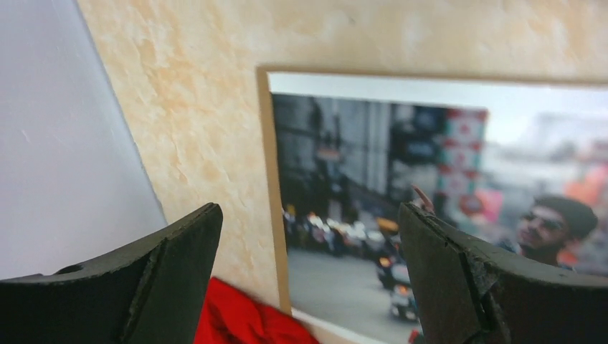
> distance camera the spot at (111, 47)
0.341 meters from the camera.
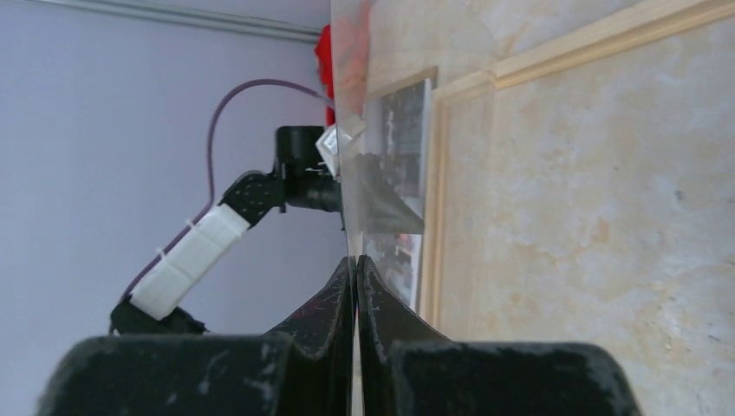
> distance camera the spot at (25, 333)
0.755 meters from the camera.
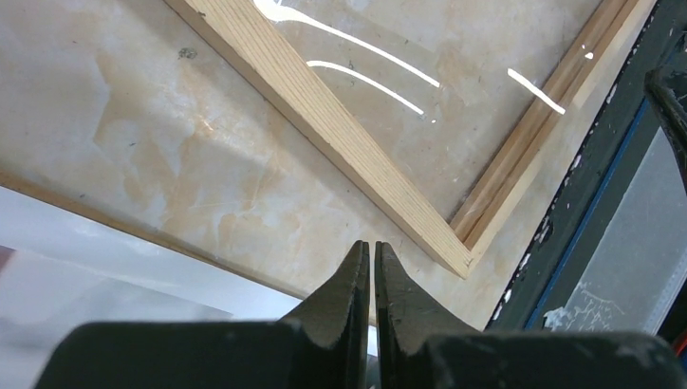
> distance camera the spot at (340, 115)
0.173 meters from the camera.
